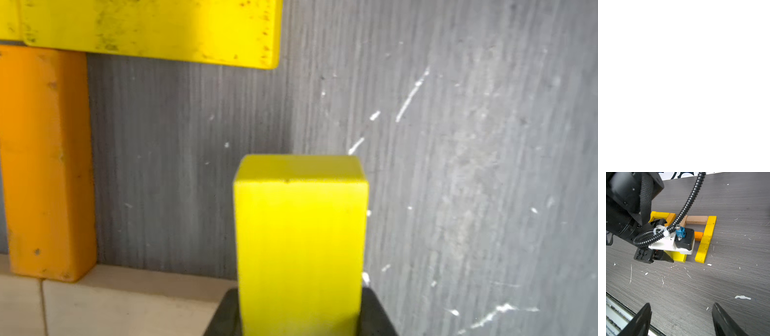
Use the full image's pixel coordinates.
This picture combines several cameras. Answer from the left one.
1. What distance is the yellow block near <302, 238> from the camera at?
around 2.9 inches
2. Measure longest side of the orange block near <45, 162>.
around 3.4 inches
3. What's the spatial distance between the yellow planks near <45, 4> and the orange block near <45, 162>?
around 2.1 inches
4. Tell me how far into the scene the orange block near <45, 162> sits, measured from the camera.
around 4.9 inches
